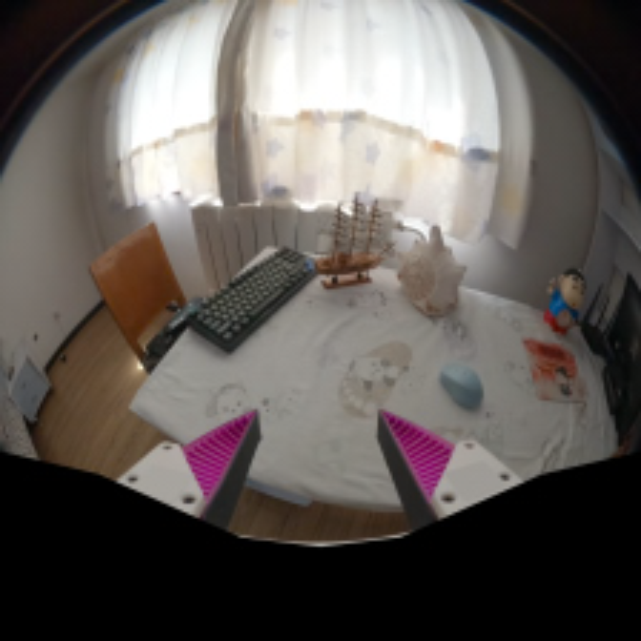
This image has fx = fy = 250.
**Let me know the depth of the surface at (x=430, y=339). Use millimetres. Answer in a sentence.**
The surface at (x=430, y=339) is at a depth of 500 millimetres.

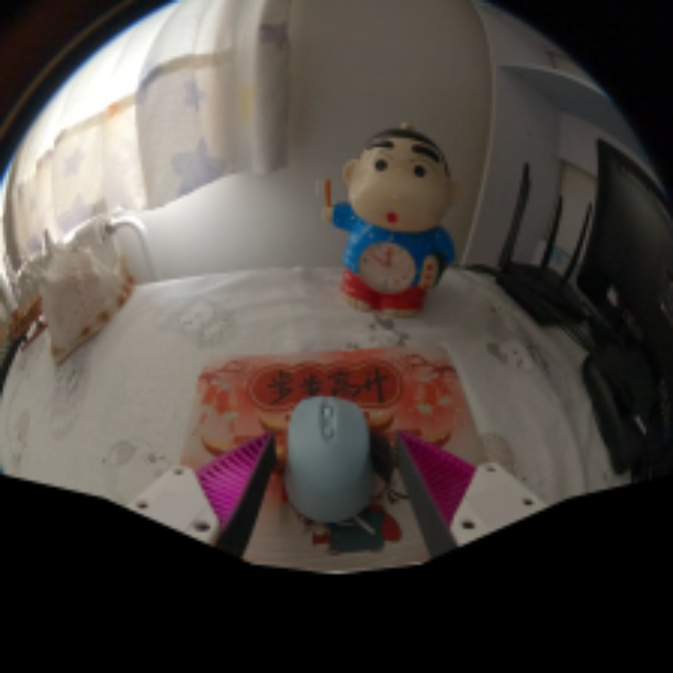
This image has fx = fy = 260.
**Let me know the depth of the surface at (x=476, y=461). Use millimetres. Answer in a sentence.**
The surface at (x=476, y=461) is at a depth of 187 millimetres.

